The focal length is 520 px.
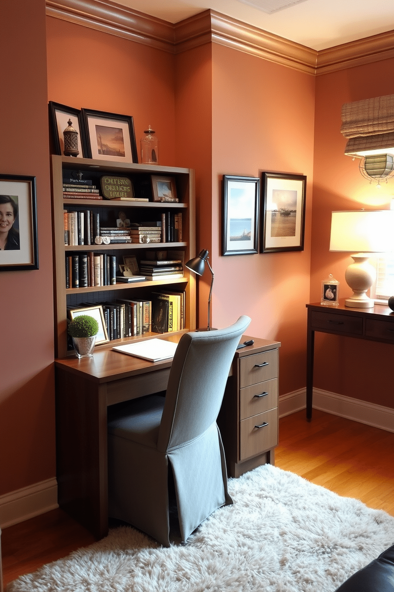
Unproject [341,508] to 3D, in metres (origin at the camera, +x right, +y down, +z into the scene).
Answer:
(0.72, 1.05, 2.60)

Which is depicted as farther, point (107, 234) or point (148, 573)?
point (107, 234)

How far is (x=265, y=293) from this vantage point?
12.1 ft

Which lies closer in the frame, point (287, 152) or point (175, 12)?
point (175, 12)

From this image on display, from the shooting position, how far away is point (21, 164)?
7.89ft

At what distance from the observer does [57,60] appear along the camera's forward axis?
2.83m

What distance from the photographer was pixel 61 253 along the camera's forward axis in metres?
2.59

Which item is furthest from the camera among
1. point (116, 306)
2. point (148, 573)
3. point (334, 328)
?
point (334, 328)

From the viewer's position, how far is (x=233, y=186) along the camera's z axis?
3.32m

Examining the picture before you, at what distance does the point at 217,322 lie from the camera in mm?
3369

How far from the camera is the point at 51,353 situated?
8.52 ft

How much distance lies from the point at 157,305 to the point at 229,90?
1.42 metres

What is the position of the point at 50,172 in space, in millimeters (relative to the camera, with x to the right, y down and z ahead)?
(-714, -602, 2539)

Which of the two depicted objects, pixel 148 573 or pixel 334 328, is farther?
pixel 334 328

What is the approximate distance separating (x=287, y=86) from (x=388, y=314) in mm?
1726

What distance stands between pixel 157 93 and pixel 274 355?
5.91 feet

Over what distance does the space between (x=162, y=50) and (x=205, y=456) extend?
248cm

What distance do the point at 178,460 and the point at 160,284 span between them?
1149mm

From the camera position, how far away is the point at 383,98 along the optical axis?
10.6ft

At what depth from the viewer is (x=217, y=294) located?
3.34 m

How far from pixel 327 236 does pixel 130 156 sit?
1654 mm

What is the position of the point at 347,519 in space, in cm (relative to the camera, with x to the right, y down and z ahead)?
(72, 107, 250)

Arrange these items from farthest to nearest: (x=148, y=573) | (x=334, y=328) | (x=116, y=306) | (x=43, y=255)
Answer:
1. (x=334, y=328)
2. (x=116, y=306)
3. (x=43, y=255)
4. (x=148, y=573)
